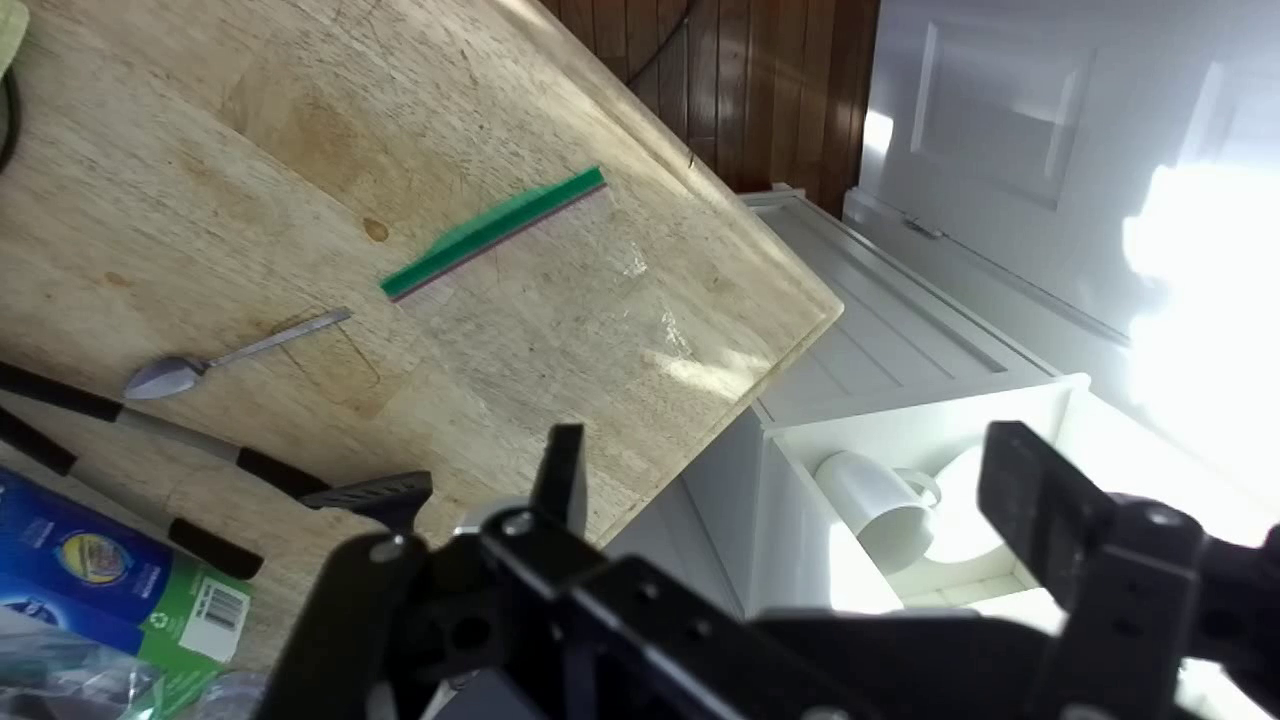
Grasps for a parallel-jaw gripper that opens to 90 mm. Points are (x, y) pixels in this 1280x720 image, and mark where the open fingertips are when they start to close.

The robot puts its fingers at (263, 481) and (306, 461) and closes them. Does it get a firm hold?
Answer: Yes

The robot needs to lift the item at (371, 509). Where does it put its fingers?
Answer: [[329, 519], [345, 460]]

